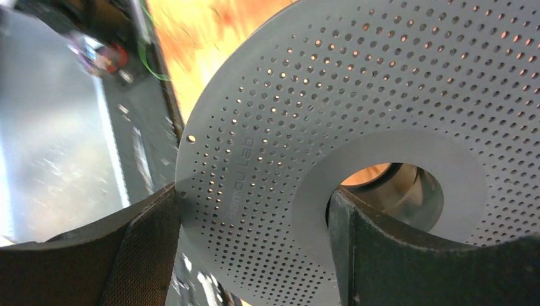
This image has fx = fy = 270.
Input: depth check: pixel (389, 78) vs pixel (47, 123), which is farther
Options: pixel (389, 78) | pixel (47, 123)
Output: pixel (47, 123)
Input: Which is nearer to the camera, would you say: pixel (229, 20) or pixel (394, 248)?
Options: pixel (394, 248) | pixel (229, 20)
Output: pixel (394, 248)
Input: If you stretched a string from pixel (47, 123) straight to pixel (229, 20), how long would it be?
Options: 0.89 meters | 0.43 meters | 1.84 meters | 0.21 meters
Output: 0.43 meters
